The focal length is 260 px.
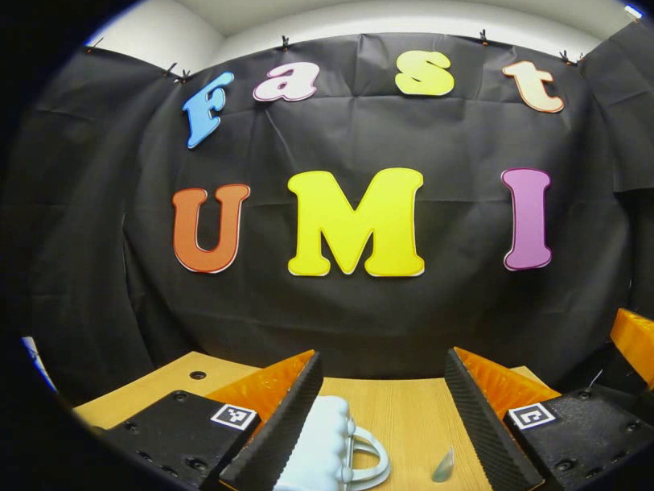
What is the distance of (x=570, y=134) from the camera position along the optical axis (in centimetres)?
46.6

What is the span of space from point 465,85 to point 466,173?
1.182 feet

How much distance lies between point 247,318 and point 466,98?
0.97m

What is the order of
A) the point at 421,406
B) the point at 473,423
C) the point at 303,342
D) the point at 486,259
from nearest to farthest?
the point at 473,423 < the point at 421,406 < the point at 486,259 < the point at 303,342

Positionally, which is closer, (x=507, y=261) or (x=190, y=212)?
(x=507, y=261)

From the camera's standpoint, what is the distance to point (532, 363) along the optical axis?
0.49m

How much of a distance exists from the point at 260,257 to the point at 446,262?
48.4cm

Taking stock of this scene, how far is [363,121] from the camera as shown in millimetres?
626

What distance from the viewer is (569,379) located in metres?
0.40

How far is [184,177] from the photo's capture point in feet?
2.48

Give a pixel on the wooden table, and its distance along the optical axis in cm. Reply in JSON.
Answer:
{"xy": [401, 414], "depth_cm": 44.1}

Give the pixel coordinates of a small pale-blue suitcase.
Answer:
(322,456)

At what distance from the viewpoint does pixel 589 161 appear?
0.44 metres

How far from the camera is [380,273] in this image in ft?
1.99

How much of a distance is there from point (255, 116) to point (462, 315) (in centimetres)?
89.6

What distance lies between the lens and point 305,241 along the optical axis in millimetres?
654

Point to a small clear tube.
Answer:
(443, 466)

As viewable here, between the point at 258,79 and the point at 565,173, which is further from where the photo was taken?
the point at 258,79

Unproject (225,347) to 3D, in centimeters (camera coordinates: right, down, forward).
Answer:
(-34.3, 35.7, 72.3)

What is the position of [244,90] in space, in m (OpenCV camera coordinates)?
(-0.333, -0.601, 0.722)
